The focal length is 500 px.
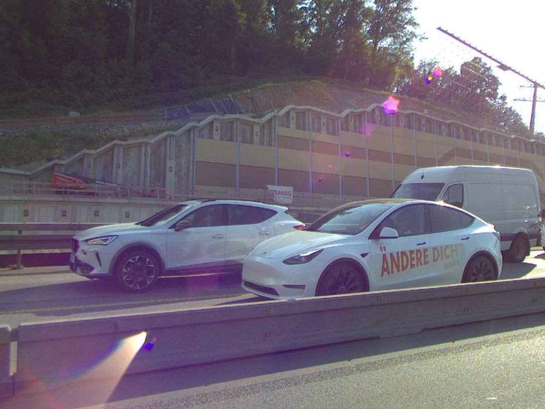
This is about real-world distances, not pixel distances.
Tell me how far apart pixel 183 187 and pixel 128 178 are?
20.9 feet

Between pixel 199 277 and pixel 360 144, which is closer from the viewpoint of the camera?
pixel 199 277

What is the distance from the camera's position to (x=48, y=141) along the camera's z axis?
49038 millimetres

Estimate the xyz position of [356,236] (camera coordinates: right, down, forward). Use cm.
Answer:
(121, 45, 711)

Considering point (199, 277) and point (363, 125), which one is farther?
point (363, 125)

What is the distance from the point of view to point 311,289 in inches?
260

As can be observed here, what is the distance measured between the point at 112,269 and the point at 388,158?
63244 millimetres

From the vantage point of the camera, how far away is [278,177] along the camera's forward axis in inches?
2224

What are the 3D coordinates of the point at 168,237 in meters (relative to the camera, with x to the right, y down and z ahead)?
(-1.75, 0.55, 8.44)

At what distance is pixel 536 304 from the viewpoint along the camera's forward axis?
282 inches

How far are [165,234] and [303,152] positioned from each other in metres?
51.4

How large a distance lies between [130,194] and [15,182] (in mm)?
9980

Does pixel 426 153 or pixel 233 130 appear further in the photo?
pixel 426 153

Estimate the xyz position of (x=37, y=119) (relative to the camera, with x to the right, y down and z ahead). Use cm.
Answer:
(-2457, -855, 5276)

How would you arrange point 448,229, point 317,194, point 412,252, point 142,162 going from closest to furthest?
point 412,252 < point 448,229 < point 142,162 < point 317,194

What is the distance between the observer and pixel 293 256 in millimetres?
6874

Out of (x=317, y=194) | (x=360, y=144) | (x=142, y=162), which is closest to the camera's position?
(x=142, y=162)

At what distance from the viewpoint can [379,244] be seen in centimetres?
710

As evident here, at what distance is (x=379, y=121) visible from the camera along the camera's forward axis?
69291mm

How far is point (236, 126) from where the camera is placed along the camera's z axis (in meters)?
54.7

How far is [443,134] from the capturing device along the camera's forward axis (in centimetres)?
7632

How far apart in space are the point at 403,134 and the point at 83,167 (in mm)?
44310

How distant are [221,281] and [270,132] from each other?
48.6m
